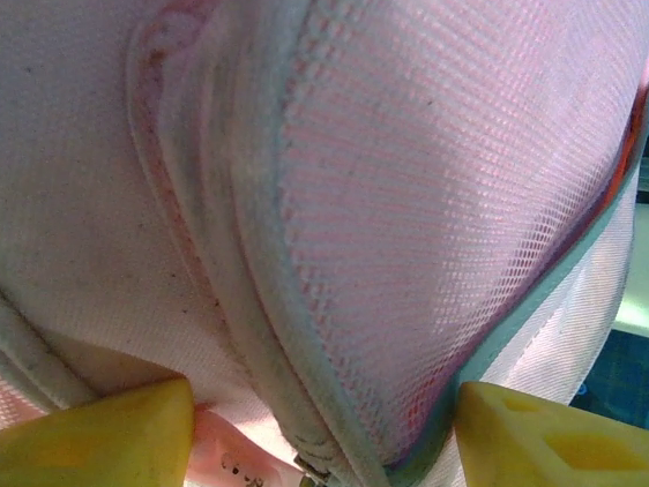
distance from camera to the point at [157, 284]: 7.1 cm
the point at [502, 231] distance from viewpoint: 9.6 cm
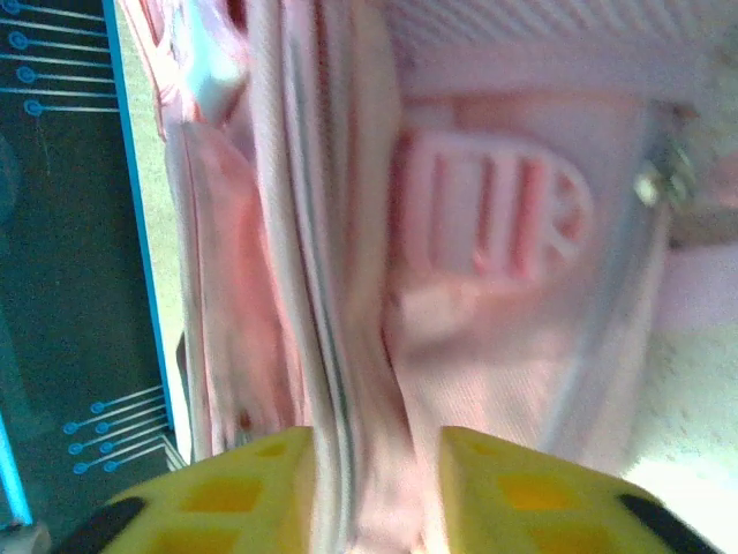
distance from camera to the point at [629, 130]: 12.6 cm
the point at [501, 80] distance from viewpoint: 12.4 cm
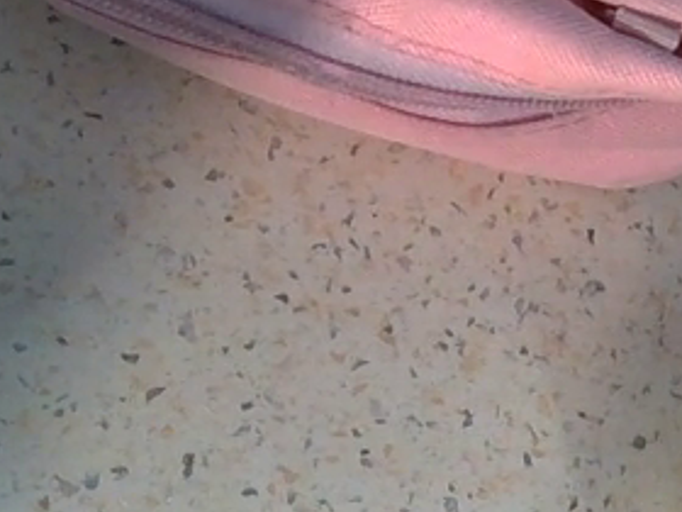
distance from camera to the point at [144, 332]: 17.1 cm
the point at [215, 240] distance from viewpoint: 17.9 cm
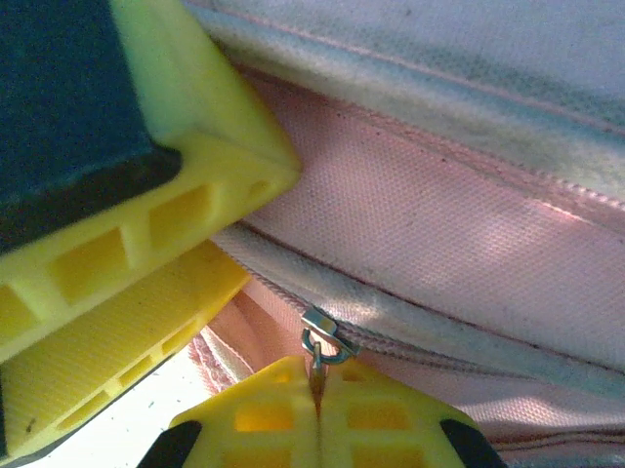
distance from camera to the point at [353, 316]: 7.2 cm
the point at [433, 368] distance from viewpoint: 7.7 cm
